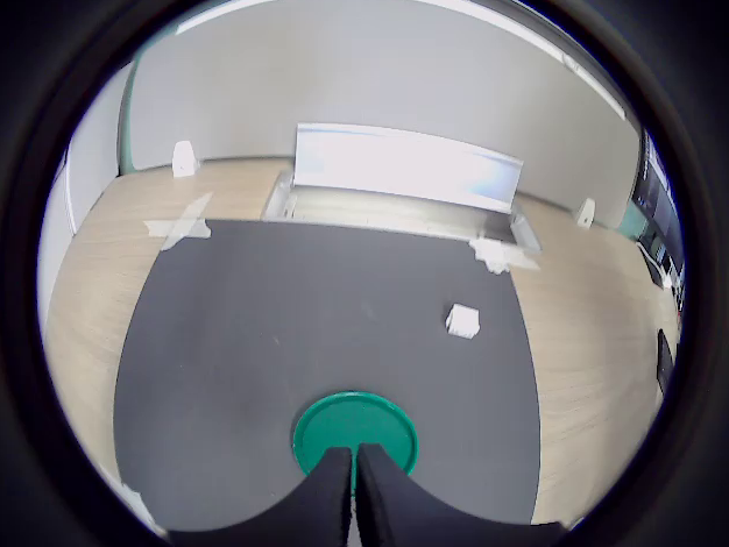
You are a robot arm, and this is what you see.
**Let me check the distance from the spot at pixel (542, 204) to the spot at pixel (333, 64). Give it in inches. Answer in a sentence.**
The distance from the spot at pixel (542, 204) to the spot at pixel (333, 64) is 15.6 in.

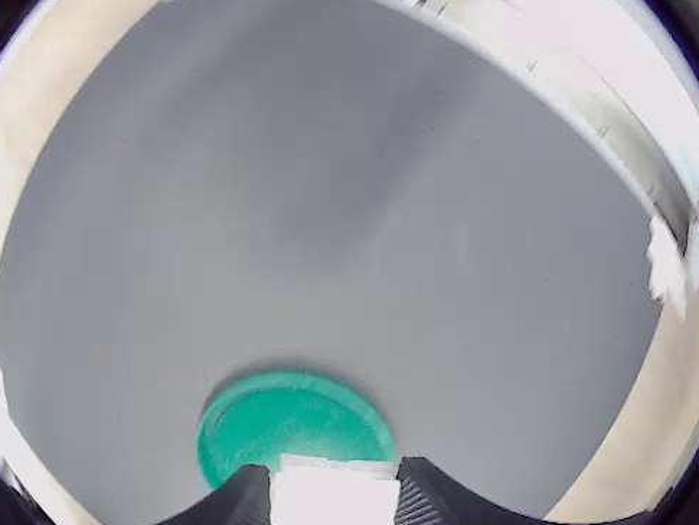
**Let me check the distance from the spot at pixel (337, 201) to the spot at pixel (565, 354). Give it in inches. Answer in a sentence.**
The distance from the spot at pixel (337, 201) to the spot at pixel (565, 354) is 5.2 in.

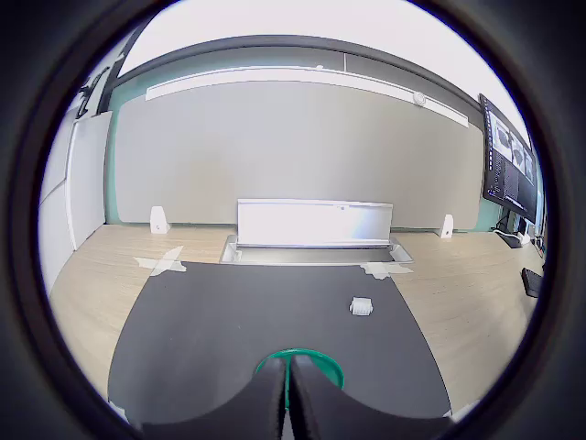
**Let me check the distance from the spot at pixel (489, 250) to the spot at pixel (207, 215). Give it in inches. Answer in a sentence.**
The distance from the spot at pixel (489, 250) to the spot at pixel (207, 215) is 28.8 in.

